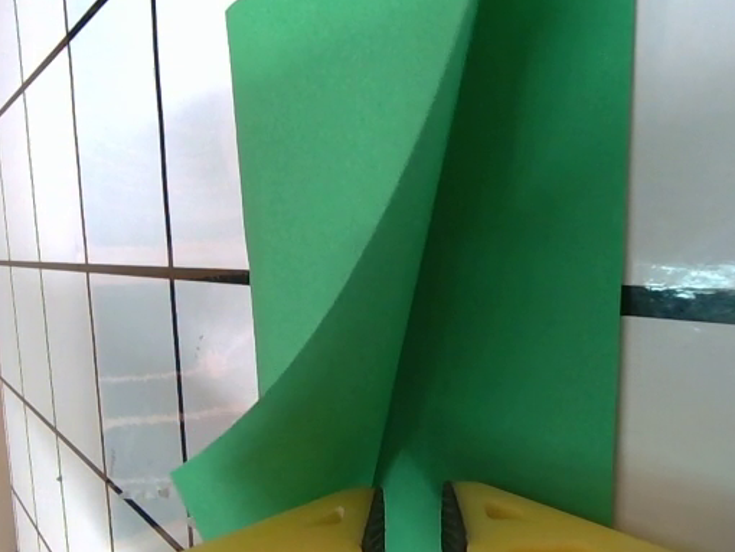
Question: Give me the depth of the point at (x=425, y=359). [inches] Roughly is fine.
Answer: around 4 inches

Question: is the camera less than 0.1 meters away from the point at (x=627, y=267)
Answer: yes

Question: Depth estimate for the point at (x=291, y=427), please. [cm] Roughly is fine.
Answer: around 9 centimeters

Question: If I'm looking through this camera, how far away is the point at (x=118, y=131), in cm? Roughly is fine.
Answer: around 22 centimeters

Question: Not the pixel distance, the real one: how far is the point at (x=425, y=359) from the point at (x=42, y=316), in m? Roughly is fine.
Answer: around 0.33 meters

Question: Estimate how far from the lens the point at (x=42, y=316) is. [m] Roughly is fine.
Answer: around 0.35 meters

